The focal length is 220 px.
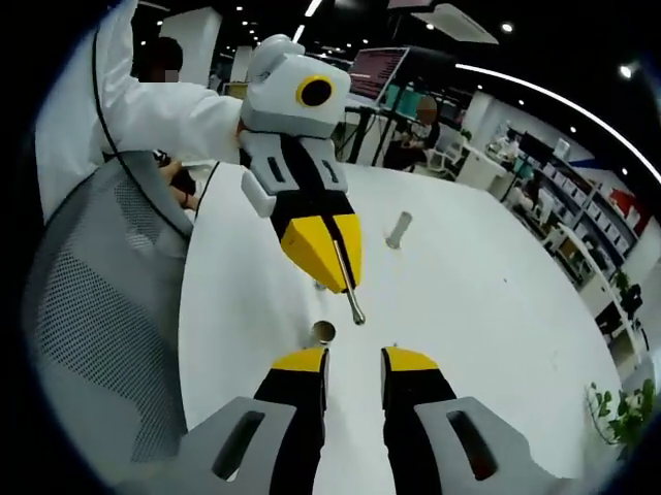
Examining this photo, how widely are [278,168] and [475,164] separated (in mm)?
3461

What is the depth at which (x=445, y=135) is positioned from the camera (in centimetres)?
219.2

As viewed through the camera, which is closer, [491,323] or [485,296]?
[491,323]

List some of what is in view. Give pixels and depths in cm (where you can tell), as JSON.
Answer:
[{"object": "cotter pin", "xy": [346, 270], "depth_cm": 12.7}, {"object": "mesh chair", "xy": [94, 310]}]

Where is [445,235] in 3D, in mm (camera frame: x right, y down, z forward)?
(227, -39, 452)

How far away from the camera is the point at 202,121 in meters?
0.160

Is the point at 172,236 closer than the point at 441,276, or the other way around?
the point at 172,236

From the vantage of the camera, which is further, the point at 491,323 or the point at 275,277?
the point at 491,323

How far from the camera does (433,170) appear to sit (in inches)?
92.17

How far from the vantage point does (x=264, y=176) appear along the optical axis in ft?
0.407

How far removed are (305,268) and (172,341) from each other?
0.741 ft

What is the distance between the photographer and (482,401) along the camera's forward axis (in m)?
0.190

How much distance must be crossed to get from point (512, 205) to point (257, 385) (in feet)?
14.326

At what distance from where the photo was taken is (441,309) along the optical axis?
0.292m

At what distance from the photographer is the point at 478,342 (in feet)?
0.851

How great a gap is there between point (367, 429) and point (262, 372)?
0.115m

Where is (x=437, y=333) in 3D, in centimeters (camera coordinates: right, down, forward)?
(12.5, 10.7, 26.0)

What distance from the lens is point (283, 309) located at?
0.238 m
